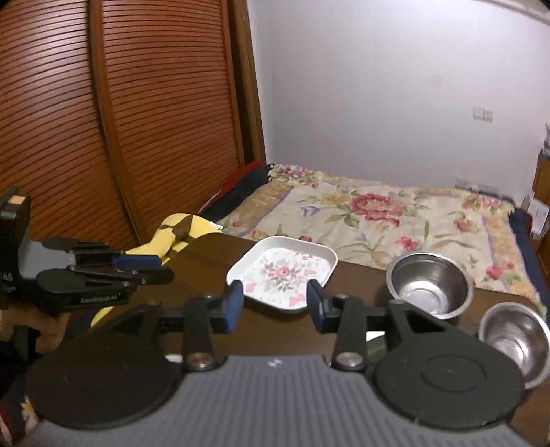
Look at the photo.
[request] How much larger is the depth of the point at [295, 68] than that of the point at [98, 102]? Report lengths in feet.
[reply] 4.2ft.
[request] Does the point at [319, 128] or the point at [330, 271] sit farther from the camera?
[reply] The point at [319, 128].
[request] Need depth of the point at [300, 84] from the camera. Report lengths in feet.
[reply] 6.4ft.
[request] From the camera's point of view, is the point at [325, 123] or the point at [163, 315] farther away?
[reply] The point at [325, 123].
[request] The point at [300, 84] and the point at [330, 271]: distance? Report lengths in feet.
[reply] 6.7ft.
